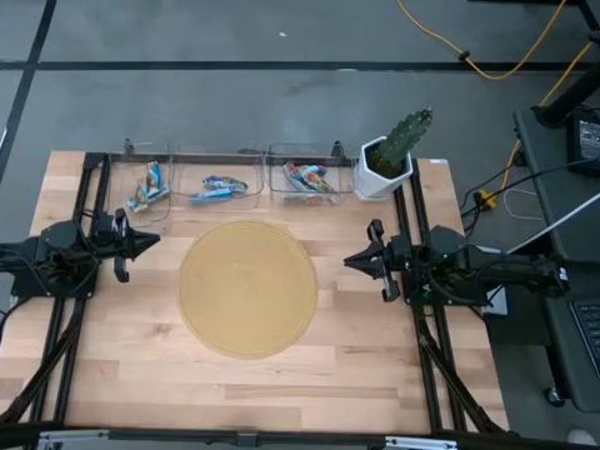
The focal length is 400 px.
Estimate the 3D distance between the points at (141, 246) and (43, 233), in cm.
20.2
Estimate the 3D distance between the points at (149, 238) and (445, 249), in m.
0.621
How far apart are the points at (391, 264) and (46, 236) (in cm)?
71.9
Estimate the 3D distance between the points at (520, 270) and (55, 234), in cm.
98.2
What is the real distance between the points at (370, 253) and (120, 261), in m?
0.537
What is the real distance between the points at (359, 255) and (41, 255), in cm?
69.0
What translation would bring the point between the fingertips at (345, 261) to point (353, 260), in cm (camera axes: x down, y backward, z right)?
-0.2, -0.8, 1.9
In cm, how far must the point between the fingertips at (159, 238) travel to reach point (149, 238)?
2.3
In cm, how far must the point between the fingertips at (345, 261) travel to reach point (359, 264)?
3.0
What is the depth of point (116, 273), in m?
0.824
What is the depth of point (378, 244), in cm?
87.9
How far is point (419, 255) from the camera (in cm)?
85.9
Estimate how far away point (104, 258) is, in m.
0.882
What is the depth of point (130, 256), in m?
0.881
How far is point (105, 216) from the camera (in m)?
0.846
